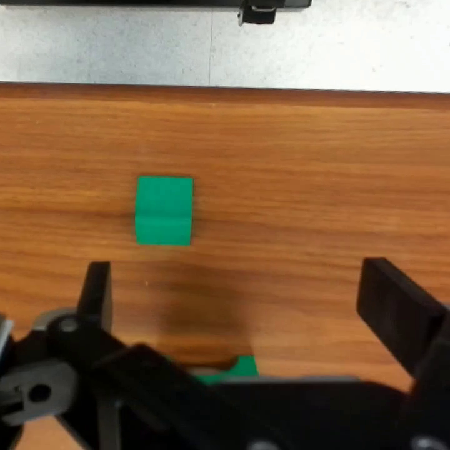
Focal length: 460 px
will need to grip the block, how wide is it around 3.0 centimeters
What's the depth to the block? around 23.6 centimeters
